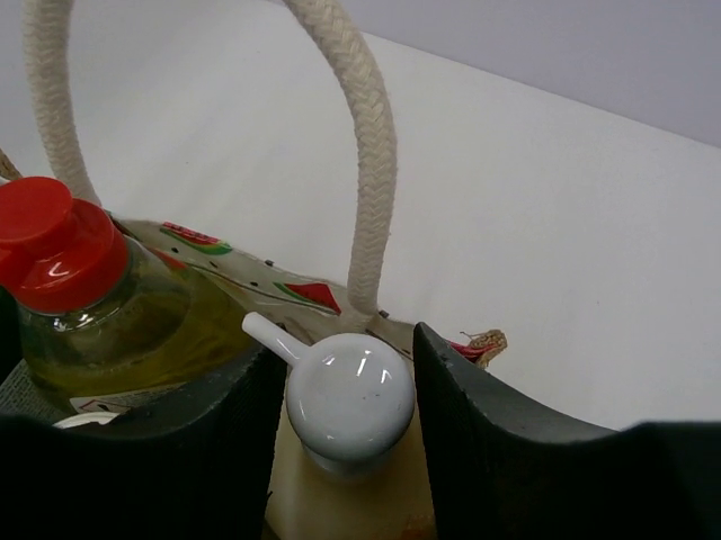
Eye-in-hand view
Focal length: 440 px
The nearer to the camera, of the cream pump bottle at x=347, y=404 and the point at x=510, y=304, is the cream pump bottle at x=347, y=404.
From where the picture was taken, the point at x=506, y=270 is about 34.7 cm away.
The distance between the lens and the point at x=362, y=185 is 11.3 cm.
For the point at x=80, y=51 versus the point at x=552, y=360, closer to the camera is the point at x=552, y=360.
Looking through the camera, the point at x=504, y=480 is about 6.0 cm away.
